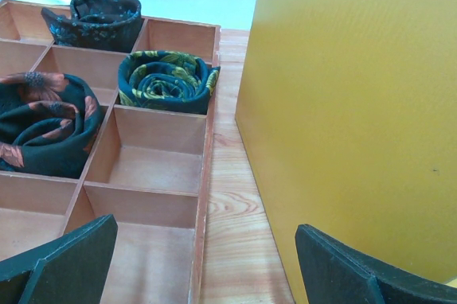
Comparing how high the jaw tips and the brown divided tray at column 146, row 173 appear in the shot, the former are lower.
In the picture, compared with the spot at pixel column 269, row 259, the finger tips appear higher.
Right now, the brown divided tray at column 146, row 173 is 14.7 cm from the gripper tips.
